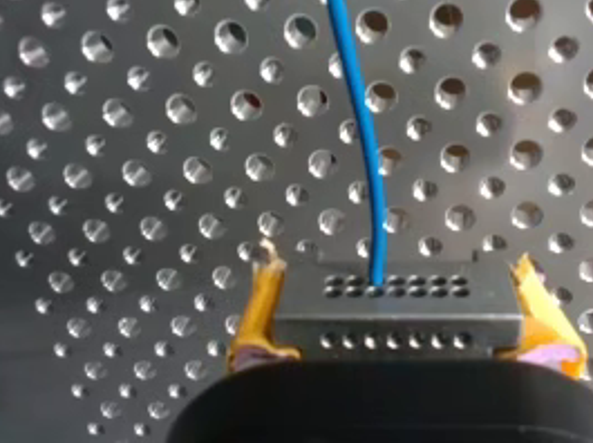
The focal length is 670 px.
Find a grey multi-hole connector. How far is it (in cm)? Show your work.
Location: (444, 309)
Endpoints: (278, 309), (520, 309)
Apparent size = 520 - 278 = 242 px
Physical size ≈ 4.0 cm
Depth = focal length · physical size / apparent size = 670 · 4.0 / 242 = 11.1 cm
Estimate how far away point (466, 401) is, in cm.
7.6
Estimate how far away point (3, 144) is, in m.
0.213
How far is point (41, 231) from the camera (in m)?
0.228
